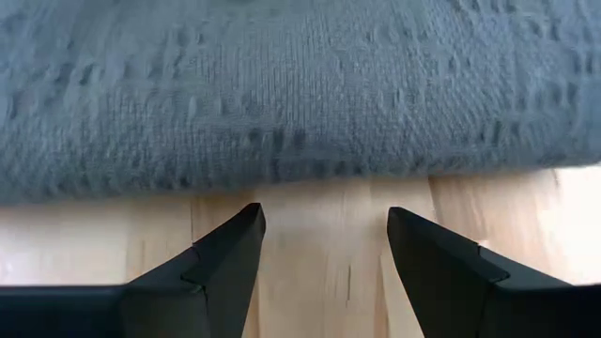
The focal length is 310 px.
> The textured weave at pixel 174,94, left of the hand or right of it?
left
